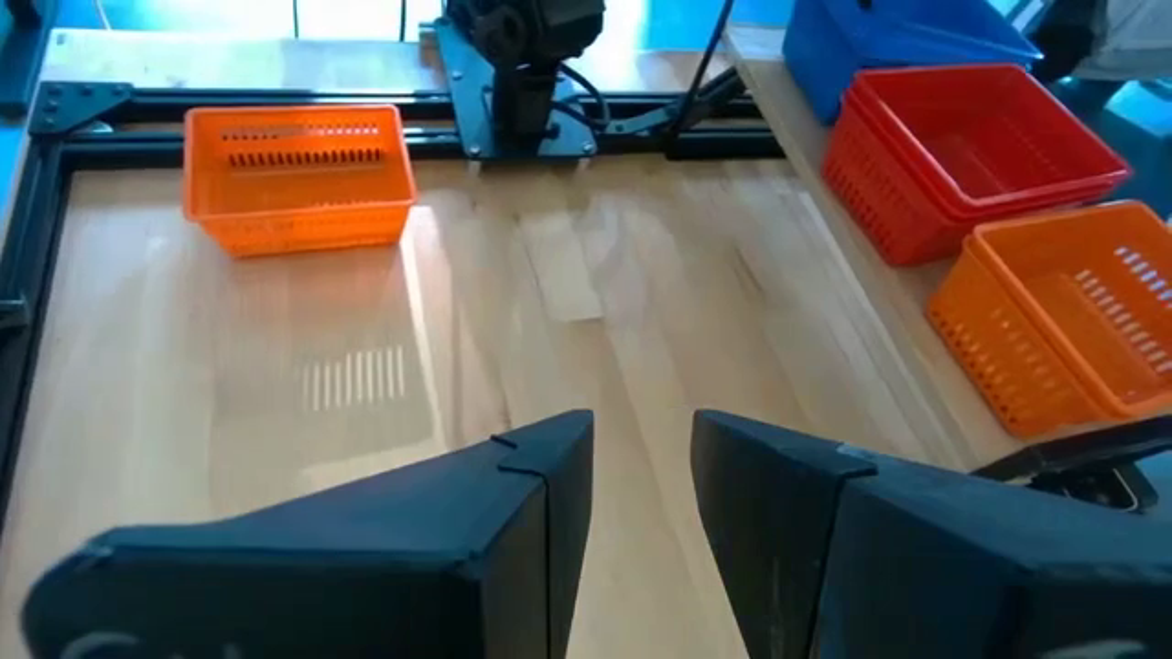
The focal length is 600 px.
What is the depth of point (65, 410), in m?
0.374
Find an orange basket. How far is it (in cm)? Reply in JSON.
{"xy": [299, 182], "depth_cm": 50.6}
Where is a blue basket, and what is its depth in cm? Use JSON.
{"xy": [909, 33], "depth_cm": 41.1}
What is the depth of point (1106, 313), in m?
0.373
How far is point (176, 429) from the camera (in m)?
0.384
